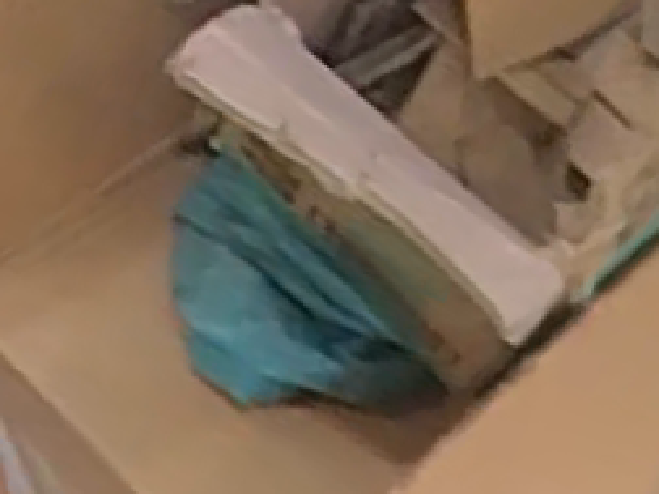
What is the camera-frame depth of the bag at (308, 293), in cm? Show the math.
Edges: (191, 177), (434, 394)
Real size across the line of sight ≈ 20.0 cm
Size in pixels = √((434 - 191)² + (394 - 177)²) = 326 px
Focal length ≈ 1610 px
Depth = focal length × real size / size in pixels = 1610 × 20.0 / 326 = 98.8 cm
